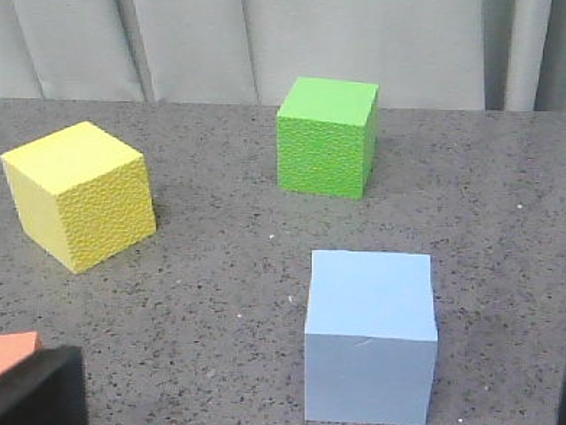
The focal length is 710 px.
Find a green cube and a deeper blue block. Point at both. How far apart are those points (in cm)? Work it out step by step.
Green cube: pixel (328, 116), depth ≈ 47.1 cm
Deeper blue block: pixel (370, 325), depth ≈ 31.6 cm
Gap in the image plane ≈ 11.9 cm
Depth gap = 47.1 - 31.6 = 15.5 cm
Total distance = sqrt(gap in the image plane^2 + depth gap^2) = sqrt(11.9^2 + 15.5^2) = 19.5 cm
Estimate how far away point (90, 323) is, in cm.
40.1
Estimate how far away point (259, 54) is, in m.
0.60
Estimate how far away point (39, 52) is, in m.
0.59
